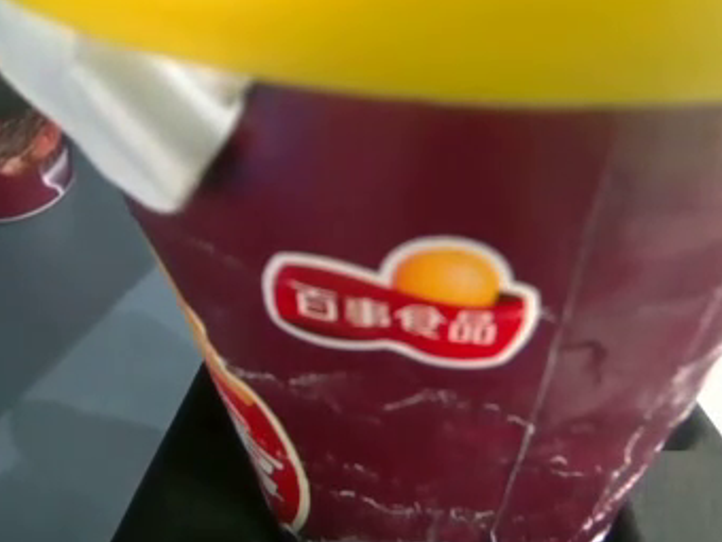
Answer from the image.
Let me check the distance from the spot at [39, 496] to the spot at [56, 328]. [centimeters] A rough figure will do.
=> It's about 7 centimeters.
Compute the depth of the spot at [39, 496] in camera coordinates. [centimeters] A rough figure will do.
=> About 24 centimeters.
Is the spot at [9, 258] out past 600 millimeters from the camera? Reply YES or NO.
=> NO
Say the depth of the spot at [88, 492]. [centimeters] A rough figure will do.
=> Roughly 25 centimeters from the viewpoint.
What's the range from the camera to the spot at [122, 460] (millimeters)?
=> Depth: 256 millimeters.
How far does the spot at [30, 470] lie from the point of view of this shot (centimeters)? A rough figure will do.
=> About 25 centimeters.
